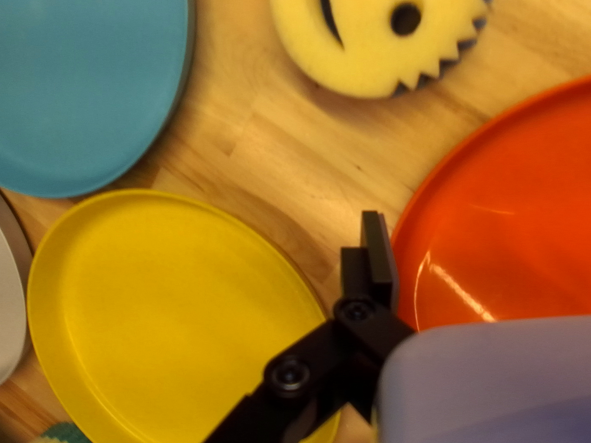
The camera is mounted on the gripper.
1. whats closer to the camera the spot at [552, 382] or the spot at [273, 118]
the spot at [552, 382]
2. Which sits closer to the camera, the spot at [505, 51] or the spot at [44, 202], in this frame?
the spot at [505, 51]
3. whether the spot at [300, 296] is farther from the viewer than the spot at [422, 339]
yes
4. Work out how far the spot at [300, 296] is from the spot at [44, 202].
around 21.3 cm
